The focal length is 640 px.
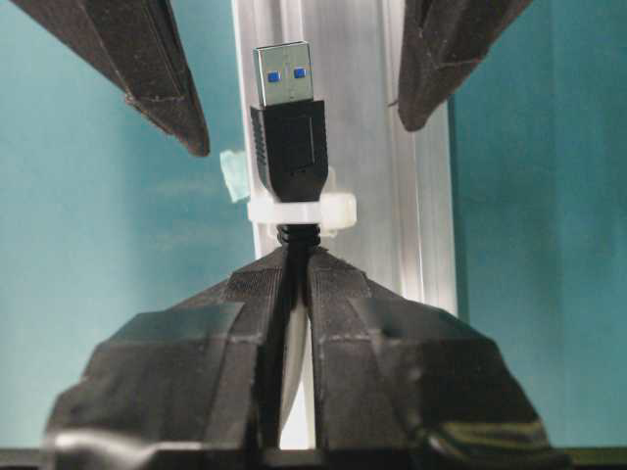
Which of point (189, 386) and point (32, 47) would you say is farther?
point (32, 47)

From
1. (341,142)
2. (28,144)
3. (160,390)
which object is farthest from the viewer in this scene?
(28,144)

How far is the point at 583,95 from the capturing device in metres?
0.21

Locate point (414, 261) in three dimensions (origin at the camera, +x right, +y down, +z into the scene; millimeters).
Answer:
(32, 5, 195)

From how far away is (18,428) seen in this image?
0.22 meters

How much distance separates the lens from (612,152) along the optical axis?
0.21 m

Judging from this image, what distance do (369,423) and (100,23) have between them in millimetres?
66

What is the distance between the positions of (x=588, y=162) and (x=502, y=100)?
0.119 ft

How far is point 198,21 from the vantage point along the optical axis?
0.664 ft

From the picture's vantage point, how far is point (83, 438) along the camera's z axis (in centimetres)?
6.3

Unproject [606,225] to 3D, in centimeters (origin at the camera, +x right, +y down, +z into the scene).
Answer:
(10.1, -0.6, 21.7)

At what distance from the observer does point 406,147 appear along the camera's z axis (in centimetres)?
18.7

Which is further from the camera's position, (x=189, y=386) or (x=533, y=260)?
(x=533, y=260)

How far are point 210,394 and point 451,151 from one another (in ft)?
0.53

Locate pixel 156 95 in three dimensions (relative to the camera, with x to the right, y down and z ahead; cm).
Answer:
(-2.6, -2.5, 10.9)

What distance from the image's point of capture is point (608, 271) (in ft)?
0.72

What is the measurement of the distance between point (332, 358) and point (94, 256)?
0.501 ft

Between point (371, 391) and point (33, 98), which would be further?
point (33, 98)

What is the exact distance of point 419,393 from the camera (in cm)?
7.1

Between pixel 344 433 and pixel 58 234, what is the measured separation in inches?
6.68

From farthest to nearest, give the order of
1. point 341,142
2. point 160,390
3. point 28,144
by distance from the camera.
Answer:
point 28,144
point 341,142
point 160,390

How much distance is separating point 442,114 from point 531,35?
49mm

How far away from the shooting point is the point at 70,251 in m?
0.21
